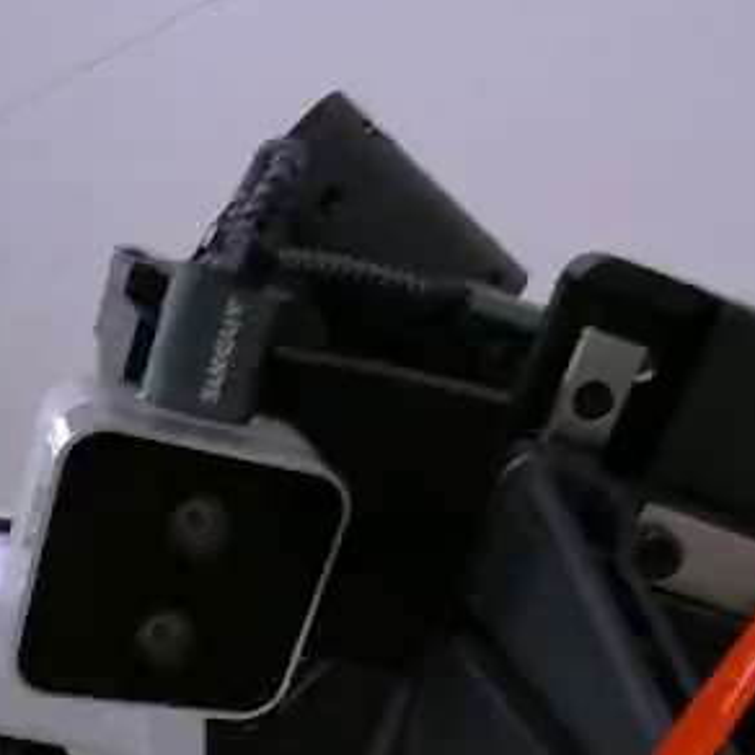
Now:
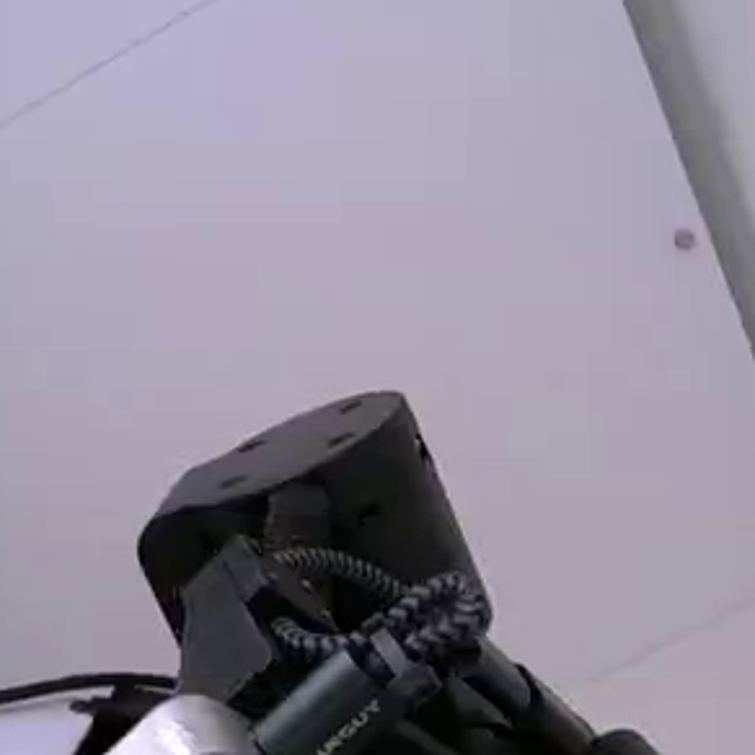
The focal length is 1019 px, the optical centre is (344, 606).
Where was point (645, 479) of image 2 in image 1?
out of view
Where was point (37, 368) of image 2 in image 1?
hidden
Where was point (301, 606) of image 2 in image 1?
moved
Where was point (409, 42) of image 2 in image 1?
out of view
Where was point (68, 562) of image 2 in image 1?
hidden
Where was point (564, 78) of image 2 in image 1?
out of view
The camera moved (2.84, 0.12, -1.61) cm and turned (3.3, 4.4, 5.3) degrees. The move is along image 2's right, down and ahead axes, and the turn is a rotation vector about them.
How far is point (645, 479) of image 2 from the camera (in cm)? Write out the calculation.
Match in image 1: out of view, so can't triangulate
Depth ≈ 84.1 cm
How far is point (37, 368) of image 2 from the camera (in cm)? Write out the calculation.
Match in image 1: hidden, so can't triangulate
Depth ≈ 76.2 cm
